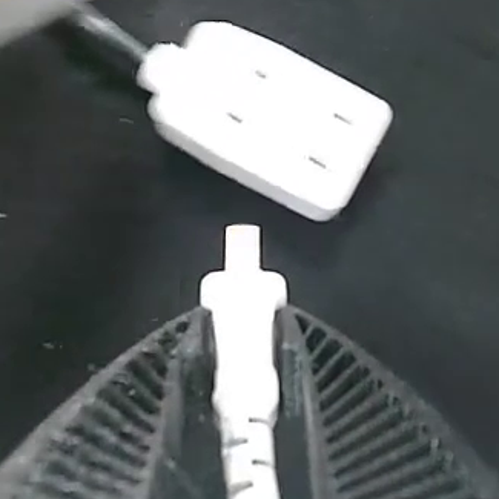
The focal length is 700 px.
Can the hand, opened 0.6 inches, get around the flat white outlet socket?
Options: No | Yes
No
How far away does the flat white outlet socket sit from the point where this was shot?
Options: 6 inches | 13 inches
6 inches
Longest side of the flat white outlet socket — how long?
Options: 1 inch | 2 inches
2 inches
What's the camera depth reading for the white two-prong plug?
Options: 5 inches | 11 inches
5 inches
